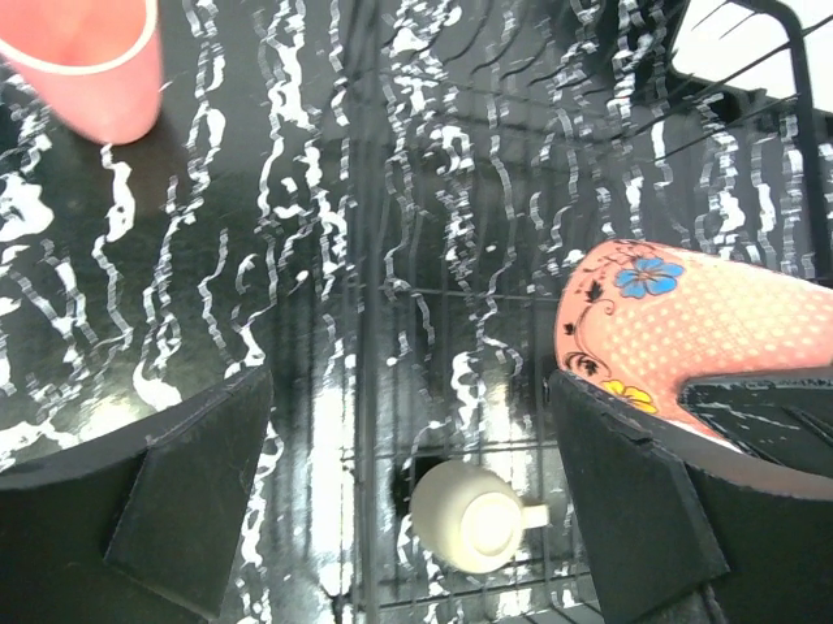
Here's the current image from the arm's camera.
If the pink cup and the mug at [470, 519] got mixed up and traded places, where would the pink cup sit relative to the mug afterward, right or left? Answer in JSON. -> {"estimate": "right"}
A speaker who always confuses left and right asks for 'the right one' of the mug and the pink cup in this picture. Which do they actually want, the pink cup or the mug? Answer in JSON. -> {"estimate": "the pink cup"}
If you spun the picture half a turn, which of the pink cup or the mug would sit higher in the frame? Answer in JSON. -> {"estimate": "the mug"}
